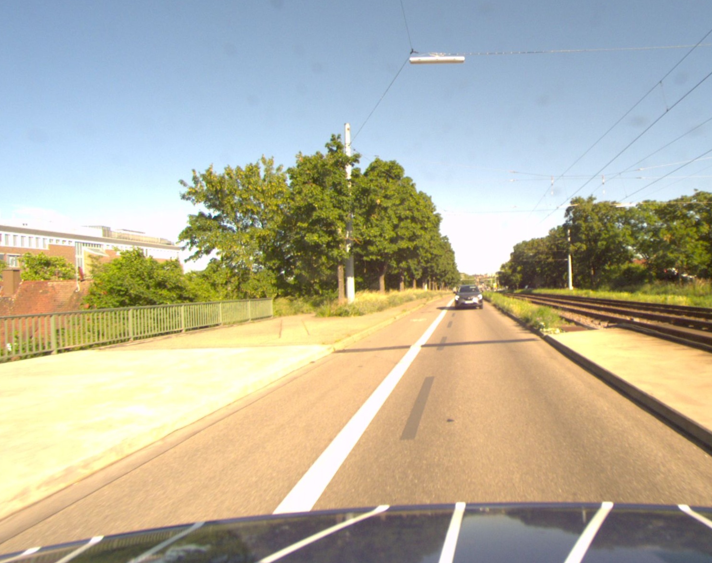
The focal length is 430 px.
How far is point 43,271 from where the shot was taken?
225ft

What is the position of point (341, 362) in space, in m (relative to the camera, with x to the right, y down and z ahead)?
(-0.21, 1.89, 10.52)

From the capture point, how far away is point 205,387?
26.0 ft

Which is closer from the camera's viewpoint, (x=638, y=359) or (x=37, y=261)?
(x=638, y=359)

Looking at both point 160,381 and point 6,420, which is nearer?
point 6,420

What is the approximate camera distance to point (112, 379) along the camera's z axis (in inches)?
361

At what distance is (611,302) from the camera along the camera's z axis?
78.5 ft

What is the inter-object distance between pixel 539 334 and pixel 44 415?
10799 mm

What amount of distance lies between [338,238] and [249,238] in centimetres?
768

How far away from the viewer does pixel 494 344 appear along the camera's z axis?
38.2ft

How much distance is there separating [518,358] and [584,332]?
449 cm

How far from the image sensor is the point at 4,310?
34050mm

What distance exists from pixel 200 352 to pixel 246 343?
5.51 ft

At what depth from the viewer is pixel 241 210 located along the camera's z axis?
2883cm

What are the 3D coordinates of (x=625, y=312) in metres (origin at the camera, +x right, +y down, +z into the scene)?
(11.76, 1.33, 16.77)

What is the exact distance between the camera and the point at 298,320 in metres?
21.9

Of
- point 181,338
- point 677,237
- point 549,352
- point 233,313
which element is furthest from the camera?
point 677,237

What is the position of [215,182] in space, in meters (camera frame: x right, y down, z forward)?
(-7.56, -5.66, 27.85)

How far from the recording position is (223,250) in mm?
27278

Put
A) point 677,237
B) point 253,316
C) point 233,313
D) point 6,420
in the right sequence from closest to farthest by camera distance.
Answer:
point 6,420 < point 233,313 < point 253,316 < point 677,237

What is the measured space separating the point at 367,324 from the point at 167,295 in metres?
7.11

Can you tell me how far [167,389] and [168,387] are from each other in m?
0.14

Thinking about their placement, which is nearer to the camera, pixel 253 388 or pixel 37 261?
pixel 253 388
